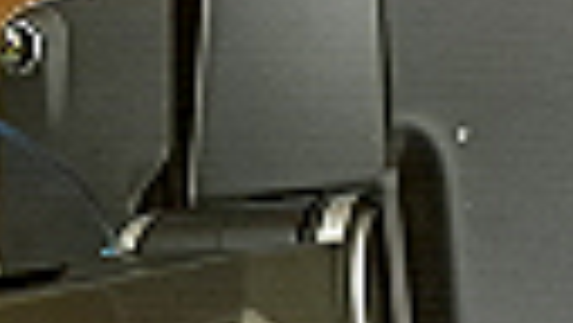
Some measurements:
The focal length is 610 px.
Q1. How much farther from the viewer is the spot at (30, 97) than the spot at (171, 306)? I need it in centimetres. Format: JSON
A1. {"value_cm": 37.0}

Q2. How much farther from the viewer is the spot at (468, 124) than the spot at (326, 259)? I need it in centimetres. Format: JSON
A2. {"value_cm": 7.7}

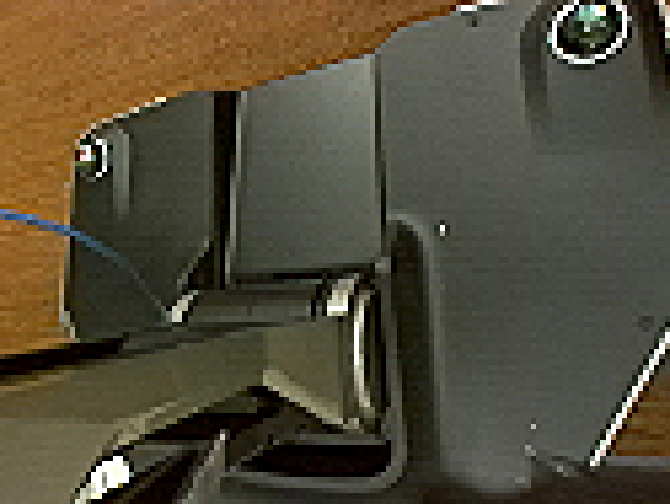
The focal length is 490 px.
Q3. How much farther from the viewer is the spot at (195, 249) than the spot at (619, 24)? I need it in centimetres. Format: JSON
A3. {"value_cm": 13.9}

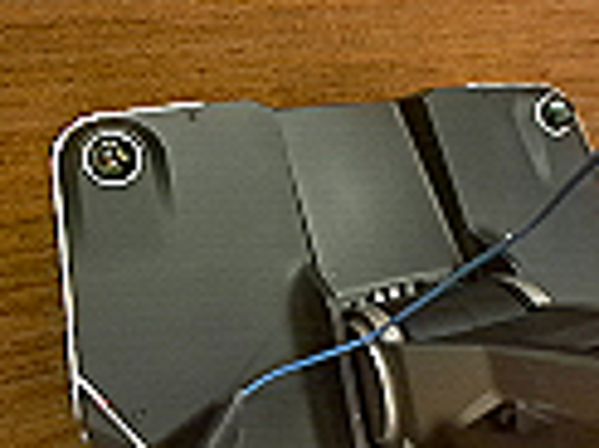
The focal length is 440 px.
Q4. How much farther from the viewer is the spot at (455, 99) than the spot at (343, 250)? I need it in centimetres. Format: JSON
A4. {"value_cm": 7.6}

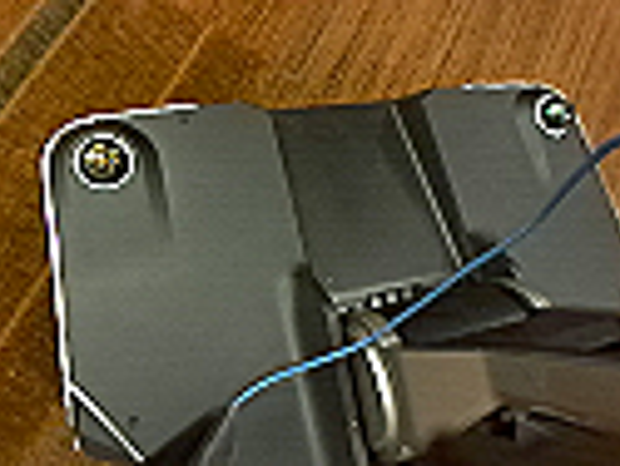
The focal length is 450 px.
Q5. How much farther from the viewer is the spot at (538, 52) than the spot at (126, 215)? I need it in centimetres. Format: JSON
A5. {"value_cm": 60.9}

